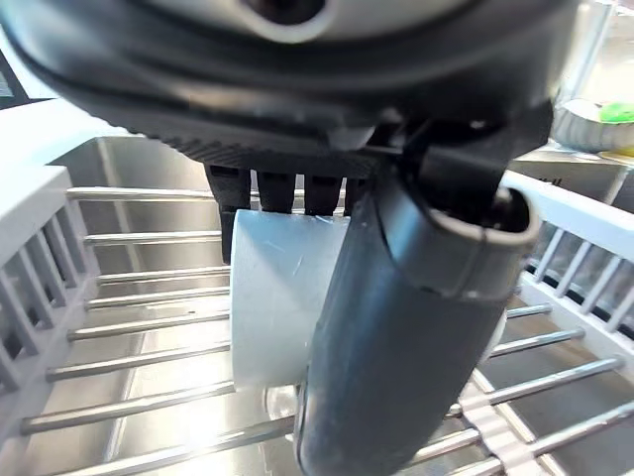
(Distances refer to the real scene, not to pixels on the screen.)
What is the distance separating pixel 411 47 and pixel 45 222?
18.1 cm

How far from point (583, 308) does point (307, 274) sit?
198 mm

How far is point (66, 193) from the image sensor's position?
16.5 centimetres

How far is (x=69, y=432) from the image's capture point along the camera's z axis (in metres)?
0.139

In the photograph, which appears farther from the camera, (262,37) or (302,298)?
(302,298)

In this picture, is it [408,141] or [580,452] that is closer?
[408,141]

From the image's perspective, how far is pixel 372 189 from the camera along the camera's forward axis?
0.210ft

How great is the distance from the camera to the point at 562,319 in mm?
208

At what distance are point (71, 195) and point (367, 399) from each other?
0.191 m

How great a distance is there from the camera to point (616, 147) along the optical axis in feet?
1.750

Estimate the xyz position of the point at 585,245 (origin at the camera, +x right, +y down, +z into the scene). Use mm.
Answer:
(171, -3, 200)

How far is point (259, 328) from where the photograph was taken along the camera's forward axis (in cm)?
10.4

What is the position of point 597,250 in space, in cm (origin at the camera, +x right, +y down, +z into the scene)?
(17.7, 0.1, 19.8)

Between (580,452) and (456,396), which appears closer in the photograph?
(456,396)

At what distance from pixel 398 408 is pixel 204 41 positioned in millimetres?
83

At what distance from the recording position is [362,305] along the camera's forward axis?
63mm

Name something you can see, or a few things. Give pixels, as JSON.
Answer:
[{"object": "pale frosted cup", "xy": [264, 297]}]

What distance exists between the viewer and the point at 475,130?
0.057m
